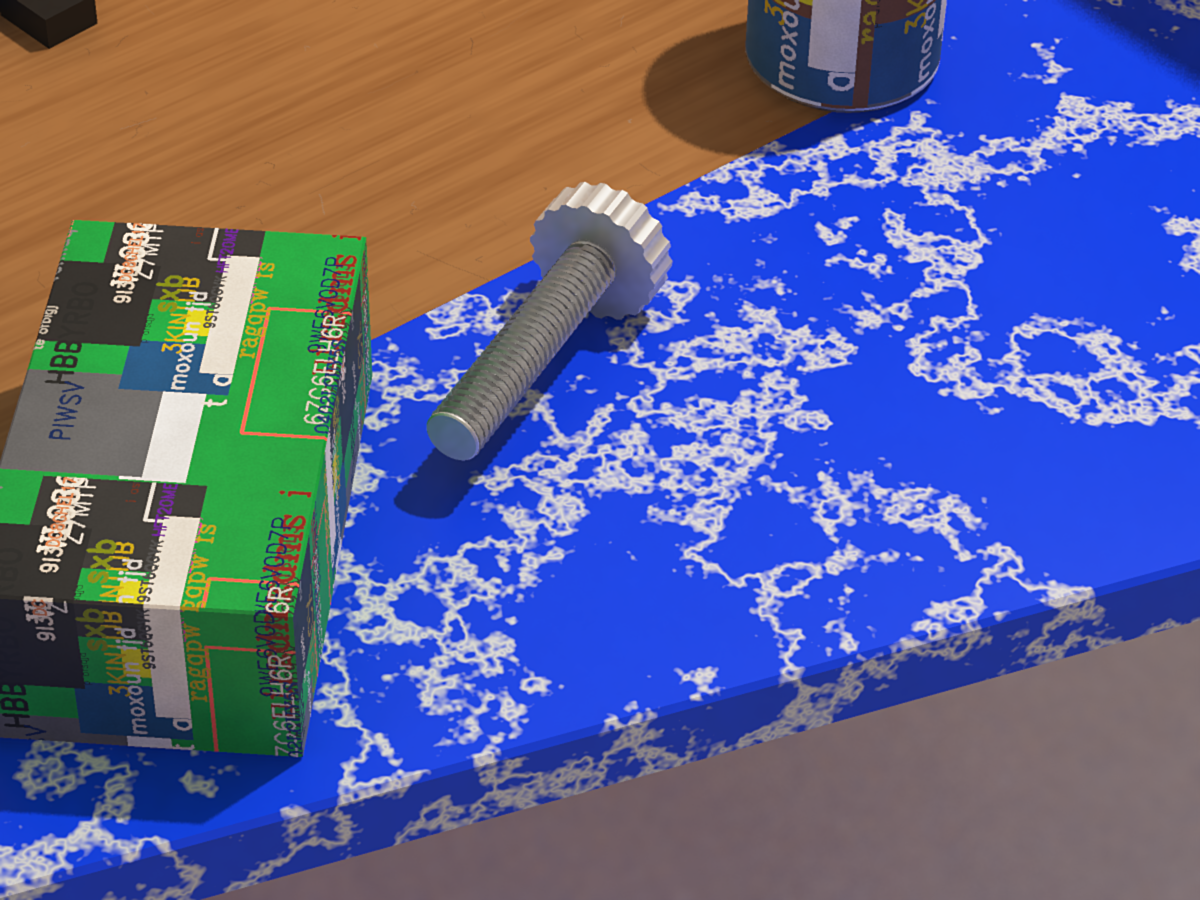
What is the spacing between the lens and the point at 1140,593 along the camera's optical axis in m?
1.051

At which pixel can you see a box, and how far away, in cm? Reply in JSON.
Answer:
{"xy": [181, 487], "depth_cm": 98.1}

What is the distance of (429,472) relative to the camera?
1078 millimetres

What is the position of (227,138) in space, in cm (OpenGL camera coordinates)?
(-13.7, 11.5, -120.4)

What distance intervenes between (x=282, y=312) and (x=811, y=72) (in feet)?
0.864

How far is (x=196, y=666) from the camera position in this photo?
96.1cm

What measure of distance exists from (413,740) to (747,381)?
19.5 cm

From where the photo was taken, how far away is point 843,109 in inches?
47.84

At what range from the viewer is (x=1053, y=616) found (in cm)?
104.3

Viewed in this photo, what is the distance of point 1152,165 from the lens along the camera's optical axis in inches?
47.30

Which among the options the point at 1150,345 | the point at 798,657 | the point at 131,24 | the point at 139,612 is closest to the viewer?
the point at 139,612

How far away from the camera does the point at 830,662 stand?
1019 millimetres

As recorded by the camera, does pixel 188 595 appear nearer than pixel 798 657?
Yes

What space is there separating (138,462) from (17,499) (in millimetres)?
38

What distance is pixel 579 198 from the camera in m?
1.111

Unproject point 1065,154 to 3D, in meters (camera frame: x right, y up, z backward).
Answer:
(0.172, 0.109, -1.205)

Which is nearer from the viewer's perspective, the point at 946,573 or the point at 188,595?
the point at 188,595

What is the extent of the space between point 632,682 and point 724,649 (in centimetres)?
3.2
